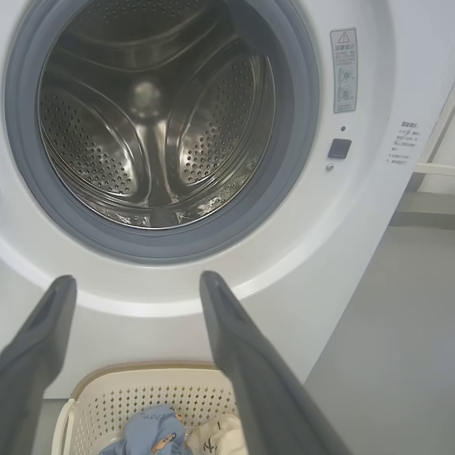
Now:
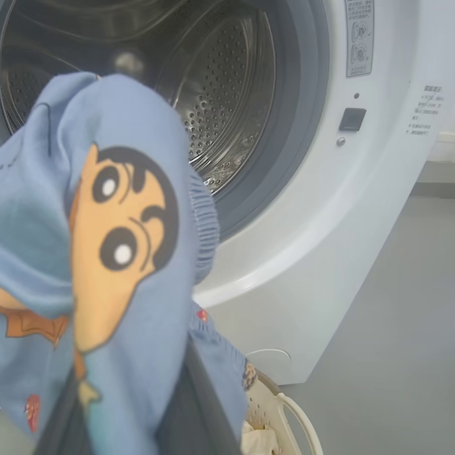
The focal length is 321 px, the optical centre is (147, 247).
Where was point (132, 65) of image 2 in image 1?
[150, 93]
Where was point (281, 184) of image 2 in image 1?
[277, 201]
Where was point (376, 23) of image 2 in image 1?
[359, 69]
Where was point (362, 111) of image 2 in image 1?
[348, 142]
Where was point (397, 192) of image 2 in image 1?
[380, 213]
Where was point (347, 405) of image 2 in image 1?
[339, 417]
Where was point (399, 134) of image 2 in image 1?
[381, 162]
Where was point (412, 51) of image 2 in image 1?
[390, 93]
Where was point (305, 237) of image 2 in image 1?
[298, 250]
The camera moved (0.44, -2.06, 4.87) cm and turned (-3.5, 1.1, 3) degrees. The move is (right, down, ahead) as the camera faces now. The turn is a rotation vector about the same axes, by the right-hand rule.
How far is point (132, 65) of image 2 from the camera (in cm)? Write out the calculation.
Same point in image 1: (150, 93)
Lens distortion: small
Without the rotation = (150, 93) rotated by (3.5, -1.1, -3) degrees = (135, 68)
Disparity in x = 135 − 132 = 3 px, too small to triangulate
Estimated depth ≈ 29.4 cm
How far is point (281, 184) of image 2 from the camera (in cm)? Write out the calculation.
Same point in image 1: (277, 201)
Lens distortion: small
Without the rotation = (277, 201) rotated by (3.5, -1.1, -3) degrees = (268, 175)
Disparity in x = 268 − 281 = -13 px
Pixels from centre = 268 − 147 = 121 px
Depth = (focal length × move right − pixels from centre × move ahead) / disparity = (321 × 0.44 − 121 × 4.87) / (-13) = (141.24 − 589.27) / (-13) = -448.03 / (-13) = 34.5 cm
